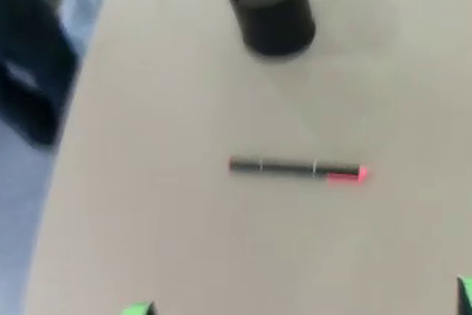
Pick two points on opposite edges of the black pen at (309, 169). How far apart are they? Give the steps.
Physical span ≈ 13.4 cm
Endpoints: (229, 162), (367, 174)
Span in the image = √((367 - 229)² + (174 - 162)²) = 139 px
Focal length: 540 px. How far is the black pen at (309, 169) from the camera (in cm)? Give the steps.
Depth = focal length · physical span / span in the image = 540 · 13.4 / 139 = 52.1 cm
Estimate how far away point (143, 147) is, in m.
0.56
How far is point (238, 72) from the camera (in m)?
0.58
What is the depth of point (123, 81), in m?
0.60
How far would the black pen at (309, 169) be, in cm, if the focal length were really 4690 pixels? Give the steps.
Depth = focal length · physical span / span in the image = 4690 · 13.4 / 139 = 452.1 cm
